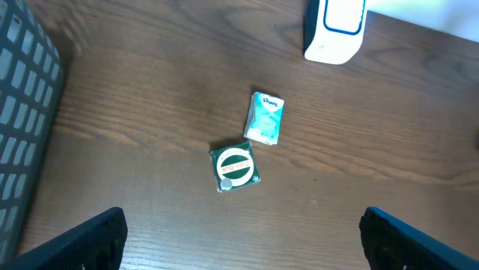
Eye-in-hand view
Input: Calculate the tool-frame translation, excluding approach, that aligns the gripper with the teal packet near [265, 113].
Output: 3.7 cm right, then 6.5 cm down
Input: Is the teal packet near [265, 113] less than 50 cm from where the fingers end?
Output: Yes
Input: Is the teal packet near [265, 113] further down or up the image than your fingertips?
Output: Up
